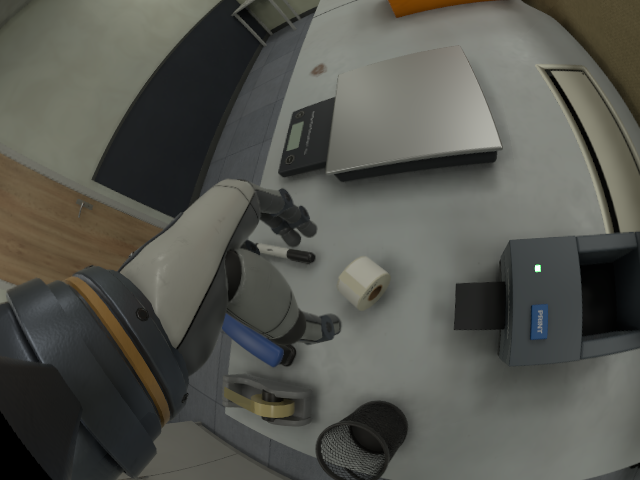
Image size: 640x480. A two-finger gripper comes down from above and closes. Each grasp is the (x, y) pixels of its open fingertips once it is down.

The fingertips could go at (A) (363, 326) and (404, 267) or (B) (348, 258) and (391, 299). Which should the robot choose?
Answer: B

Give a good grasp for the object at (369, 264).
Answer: [[346, 311], [385, 255]]

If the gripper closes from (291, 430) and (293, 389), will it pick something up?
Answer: No

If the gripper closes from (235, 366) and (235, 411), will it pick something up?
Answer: No

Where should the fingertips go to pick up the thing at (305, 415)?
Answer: [[258, 419], [262, 370]]

